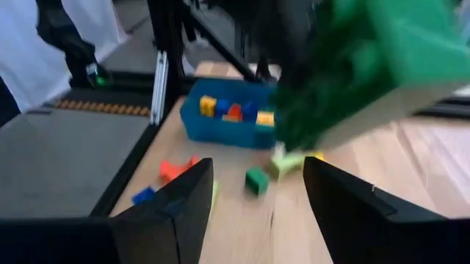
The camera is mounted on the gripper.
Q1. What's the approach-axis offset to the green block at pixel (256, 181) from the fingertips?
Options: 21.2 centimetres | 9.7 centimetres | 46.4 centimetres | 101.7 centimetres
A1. 21.2 centimetres

